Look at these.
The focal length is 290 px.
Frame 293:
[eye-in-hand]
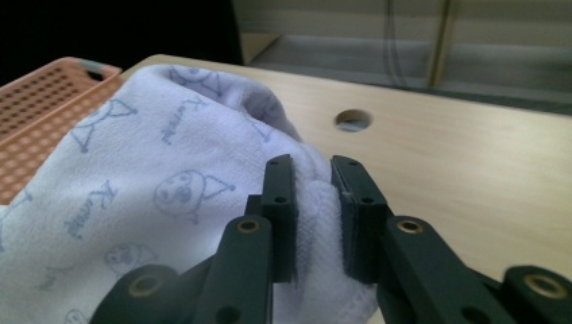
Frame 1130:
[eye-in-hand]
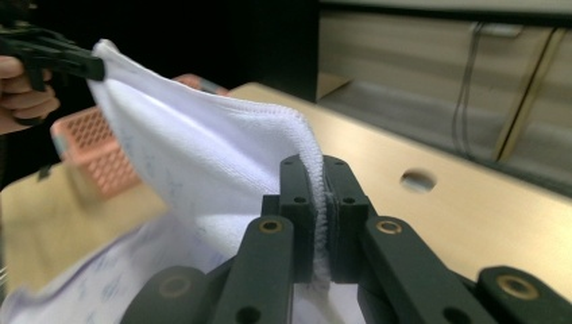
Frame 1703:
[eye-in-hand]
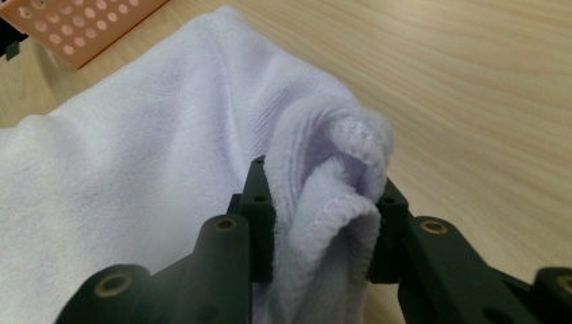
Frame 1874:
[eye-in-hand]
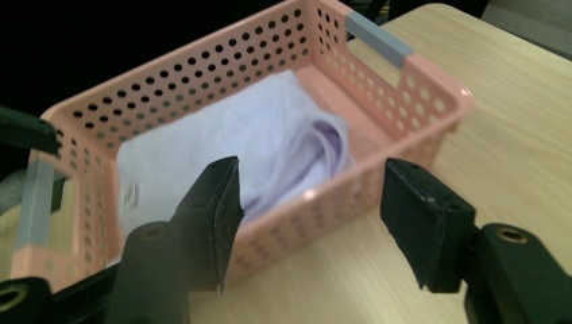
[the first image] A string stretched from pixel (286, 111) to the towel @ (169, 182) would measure 34.6 cm.
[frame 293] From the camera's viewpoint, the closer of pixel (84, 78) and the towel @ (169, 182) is the towel @ (169, 182).
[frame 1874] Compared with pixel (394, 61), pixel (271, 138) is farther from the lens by 4.0 cm.
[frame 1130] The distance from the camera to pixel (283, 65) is 140.1 cm.
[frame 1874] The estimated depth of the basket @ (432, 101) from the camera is 20.5 cm.
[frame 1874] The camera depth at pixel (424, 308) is 19.1 cm.
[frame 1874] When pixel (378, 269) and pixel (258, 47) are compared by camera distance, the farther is pixel (258, 47).
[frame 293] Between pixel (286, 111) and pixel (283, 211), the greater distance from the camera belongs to pixel (286, 111).
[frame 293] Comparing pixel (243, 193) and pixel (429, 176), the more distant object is pixel (429, 176).
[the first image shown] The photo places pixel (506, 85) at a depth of 134.5 cm.
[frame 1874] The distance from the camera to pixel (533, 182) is 22.5 cm.
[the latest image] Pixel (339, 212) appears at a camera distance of 21.5 cm.
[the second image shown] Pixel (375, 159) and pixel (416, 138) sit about 123.3 cm from each other.
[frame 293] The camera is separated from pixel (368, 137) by 36.7 cm.
